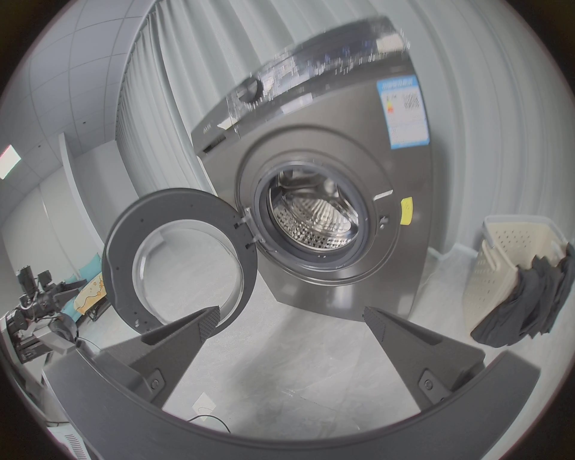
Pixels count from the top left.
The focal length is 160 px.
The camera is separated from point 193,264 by 156.0 cm.
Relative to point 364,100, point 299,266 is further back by 32.0 cm.
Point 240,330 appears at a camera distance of 69.3 cm.
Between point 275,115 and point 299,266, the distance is 43.2 cm.
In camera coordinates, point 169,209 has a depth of 32.6 cm.
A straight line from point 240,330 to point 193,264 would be 119.1 cm long.
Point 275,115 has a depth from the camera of 27.0 cm.
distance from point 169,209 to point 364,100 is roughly 46.5 cm
